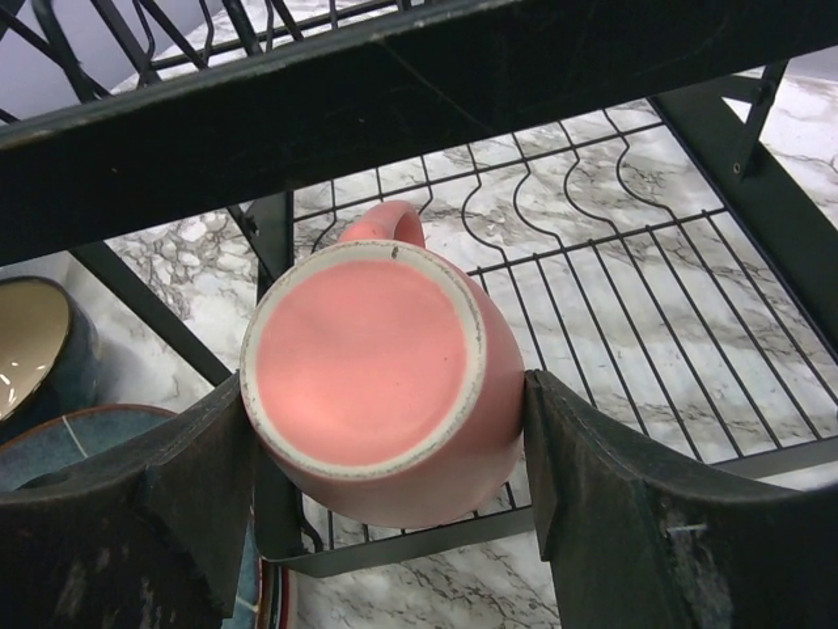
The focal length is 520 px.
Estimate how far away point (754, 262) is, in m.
0.31
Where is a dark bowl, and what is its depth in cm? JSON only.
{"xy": [33, 334], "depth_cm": 34.0}
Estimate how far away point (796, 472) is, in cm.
24.5
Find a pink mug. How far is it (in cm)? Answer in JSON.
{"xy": [382, 366], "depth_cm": 11.4}
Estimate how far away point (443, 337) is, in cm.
11.3
